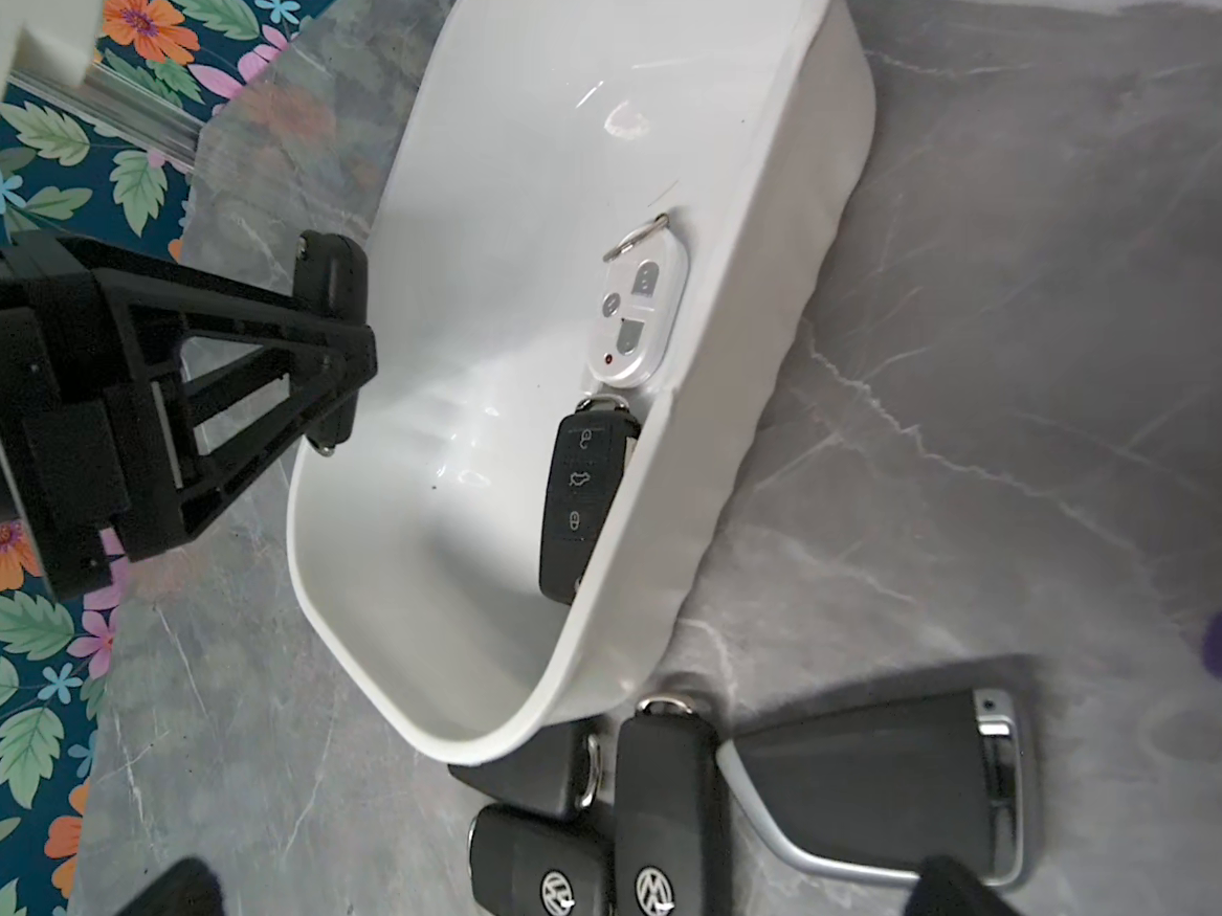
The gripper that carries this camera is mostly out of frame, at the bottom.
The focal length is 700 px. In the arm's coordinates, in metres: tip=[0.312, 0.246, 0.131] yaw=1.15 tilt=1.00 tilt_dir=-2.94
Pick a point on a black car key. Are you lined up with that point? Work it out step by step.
Black car key: at (537, 863)
Going straight down, the gripper lands at: (848, 821)
Offset right in the image ≈ -0.100 m
Offset up in the image ≈ -0.019 m
Image right, in the arm's axes = (cos(yaw), sin(yaw)) = (cos(1.15), sin(1.15)) = (0.408, 0.913)
Image up, in the arm's axes = (-sin(yaw), cos(yaw)) = (-0.913, 0.408)
Move = offset right · image right + offset up · image up = -0.100 · (0.408, 0.913) + (-0.019) · (-0.913, 0.408) = (-0.023, -0.099) m
New position = tip + move = (0.312, 0.246) + (-0.023, -0.099) = (0.289, 0.147) m
Length of the move = √((-0.023)² + (-0.099)²) = 0.102 m
Lined up (within 0.02 m)? 0.102 ≥ 0.02, so no
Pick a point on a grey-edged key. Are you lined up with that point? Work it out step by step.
Grey-edged key: at (545, 776)
Going straight down, the gripper lands at: (848, 821)
Offset right in the image ≈ -0.096 m
Offset up in the image ≈ 0.005 m
Image right, in the arm's axes = (cos(yaw), sin(yaw)) = (cos(1.15), sin(1.15)) = (0.408, 0.913)
Image up, in the arm's axes = (-sin(yaw), cos(yaw)) = (-0.913, 0.408)
Move = offset right · image right + offset up · image up = -0.096 · (0.408, 0.913) + 0.005 · (-0.913, 0.408) = (-0.044, -0.086) m
New position = tip + move = (0.312, 0.246) + (-0.044, -0.086) = (0.268, 0.160) m
Length of the move = √((-0.044)² + (-0.086)²) = 0.097 m
Lined up (within 0.02 m)? 0.097 ≥ 0.02, so no
